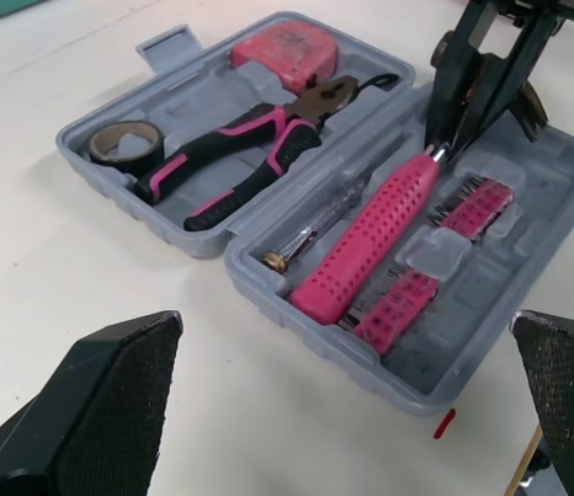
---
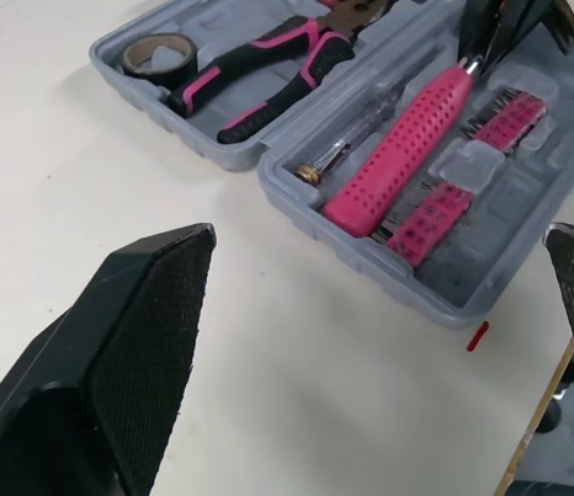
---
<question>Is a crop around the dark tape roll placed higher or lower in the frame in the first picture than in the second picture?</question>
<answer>lower</answer>
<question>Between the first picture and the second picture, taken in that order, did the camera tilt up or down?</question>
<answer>down</answer>
